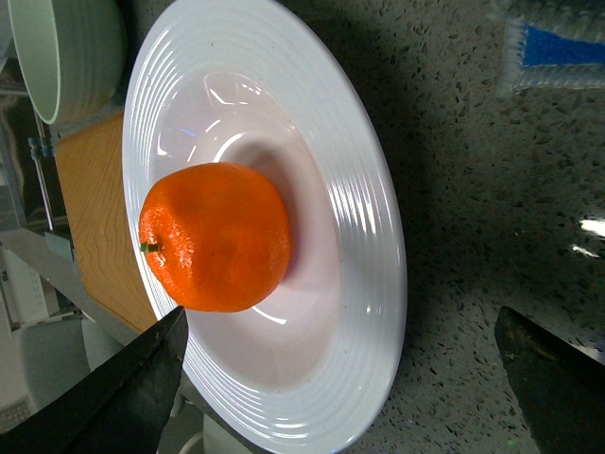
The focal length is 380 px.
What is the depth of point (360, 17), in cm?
14.2
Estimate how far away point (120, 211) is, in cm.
35.1
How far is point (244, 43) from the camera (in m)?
0.145
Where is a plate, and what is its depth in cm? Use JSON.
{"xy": [233, 82], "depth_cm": 17.1}
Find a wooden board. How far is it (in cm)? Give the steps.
Position in the image: (89, 156)
Opposite edges: (87, 128), (118, 317)
Size in the image = sqrt((118 - 87)**2 + (317 - 128)**2) = 192 px
Actual size ~ 21.2 cm
Distance = focal length * actual size / size in the image = 380 * 21.2 / 192 = 42.0 cm
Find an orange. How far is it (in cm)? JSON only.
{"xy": [215, 229], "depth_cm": 15.5}
